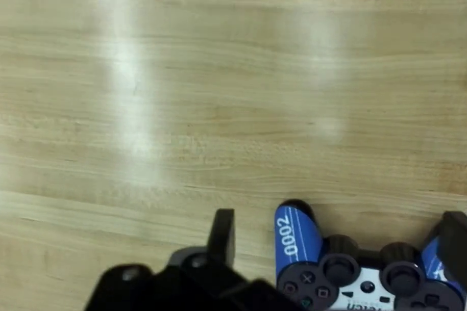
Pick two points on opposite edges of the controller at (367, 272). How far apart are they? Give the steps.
Real size ≈ 14.1 cm
Opposite edges: (275, 247), (464, 299)
Size in pixels = sqrt((464 - 275)^2 + (299 - 247)^2) = 196 px
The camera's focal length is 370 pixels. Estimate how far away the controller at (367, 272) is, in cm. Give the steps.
Depth = focal length * real size / size in pixels = 370 * 14.1 / 196 = 26.6 cm
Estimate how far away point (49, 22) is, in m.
0.336
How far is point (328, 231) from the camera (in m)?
0.324
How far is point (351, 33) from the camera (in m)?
0.288
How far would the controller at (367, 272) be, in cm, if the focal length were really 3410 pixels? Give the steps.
Depth = focal length * real size / size in pixels = 3410 * 14.1 / 196 = 245.3 cm
